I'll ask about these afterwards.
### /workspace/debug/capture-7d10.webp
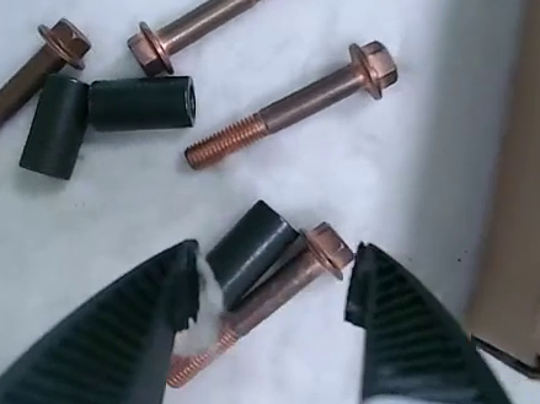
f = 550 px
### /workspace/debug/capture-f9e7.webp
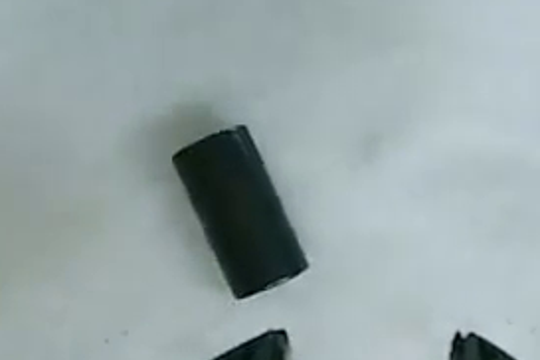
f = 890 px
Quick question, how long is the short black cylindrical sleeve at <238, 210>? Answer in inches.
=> Probably 1.3 inches.
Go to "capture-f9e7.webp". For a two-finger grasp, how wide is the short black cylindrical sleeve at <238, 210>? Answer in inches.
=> Something like 0.7 inches.
